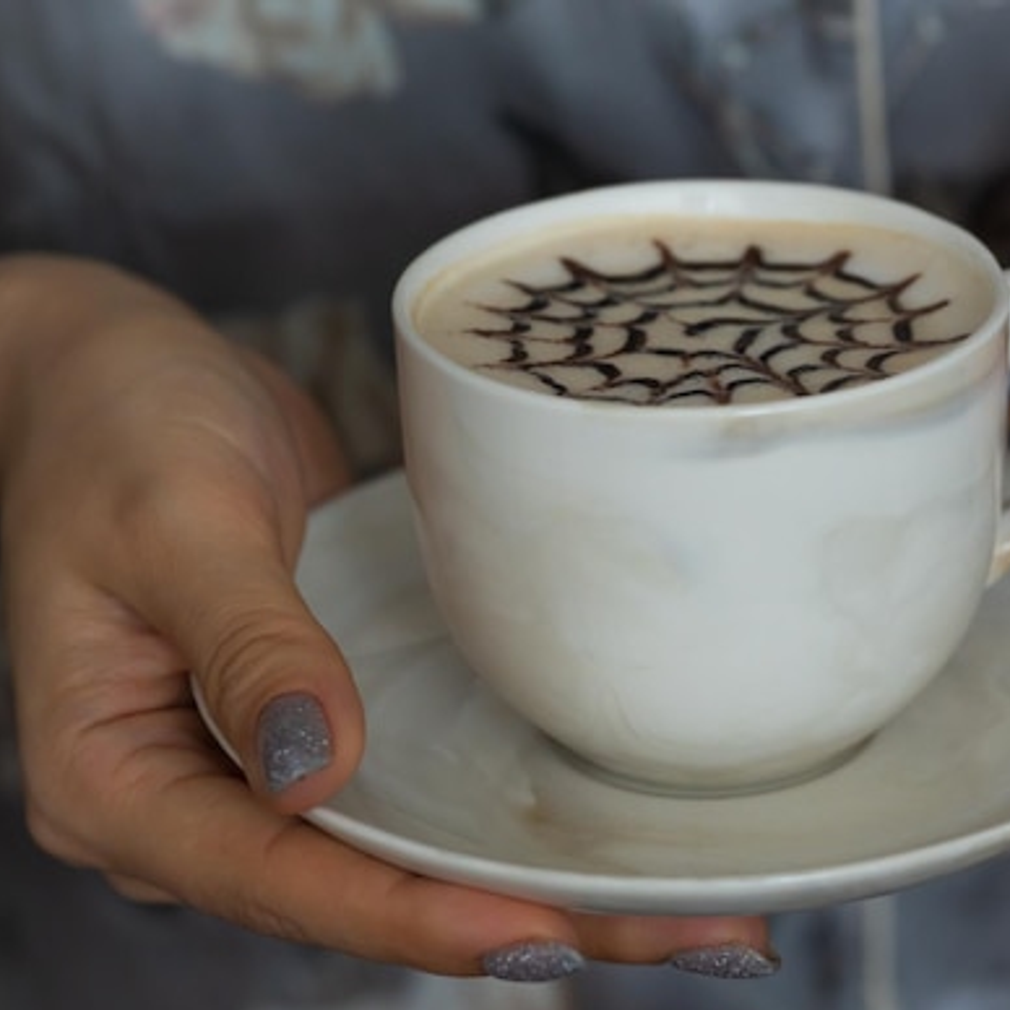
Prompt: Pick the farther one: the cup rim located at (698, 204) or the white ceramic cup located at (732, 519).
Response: The cup rim is deeper.

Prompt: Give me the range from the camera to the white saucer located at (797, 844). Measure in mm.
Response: Roughly 422 millimetres.

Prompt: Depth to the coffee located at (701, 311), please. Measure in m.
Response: Depth: 0.449 metres.

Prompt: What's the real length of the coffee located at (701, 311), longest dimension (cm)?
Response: close to 8.4 centimetres

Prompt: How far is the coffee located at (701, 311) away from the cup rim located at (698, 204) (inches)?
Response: Straight line: 1.2 inches.

